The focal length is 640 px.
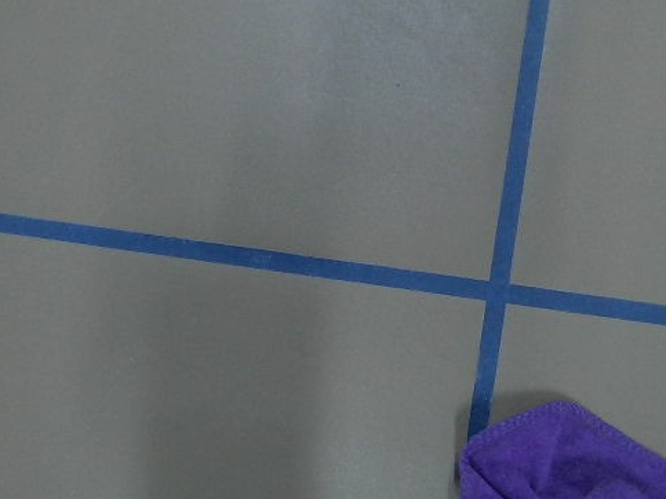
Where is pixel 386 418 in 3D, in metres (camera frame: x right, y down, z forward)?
(0.027, 0.085, 0.316)

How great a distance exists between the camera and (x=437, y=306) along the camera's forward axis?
12.56 inches

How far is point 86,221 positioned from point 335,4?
0.17 meters

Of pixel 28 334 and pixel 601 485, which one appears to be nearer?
pixel 601 485

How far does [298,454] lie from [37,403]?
0.447 feet

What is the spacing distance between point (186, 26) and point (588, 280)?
9.46 inches

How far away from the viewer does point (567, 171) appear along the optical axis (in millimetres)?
320

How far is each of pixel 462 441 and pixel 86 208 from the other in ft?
0.74

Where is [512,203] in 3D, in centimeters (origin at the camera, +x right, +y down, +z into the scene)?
(8.9, -2.3, 32.0)

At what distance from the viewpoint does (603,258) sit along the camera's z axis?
1.040ft

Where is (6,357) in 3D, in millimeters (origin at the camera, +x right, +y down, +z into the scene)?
(-168, 56, 325)

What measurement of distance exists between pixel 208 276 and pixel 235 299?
0.02 meters

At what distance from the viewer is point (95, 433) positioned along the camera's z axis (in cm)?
32.1

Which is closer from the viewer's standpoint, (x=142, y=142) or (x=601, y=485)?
(x=601, y=485)

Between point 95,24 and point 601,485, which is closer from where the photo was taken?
point 601,485

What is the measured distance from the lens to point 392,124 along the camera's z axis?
1.067 feet

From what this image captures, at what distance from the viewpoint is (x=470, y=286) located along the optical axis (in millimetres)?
318

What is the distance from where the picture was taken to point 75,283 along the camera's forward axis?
1.070ft

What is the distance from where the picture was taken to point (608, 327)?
12.41 inches

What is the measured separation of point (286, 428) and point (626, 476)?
168 mm

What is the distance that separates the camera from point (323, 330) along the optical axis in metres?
0.32
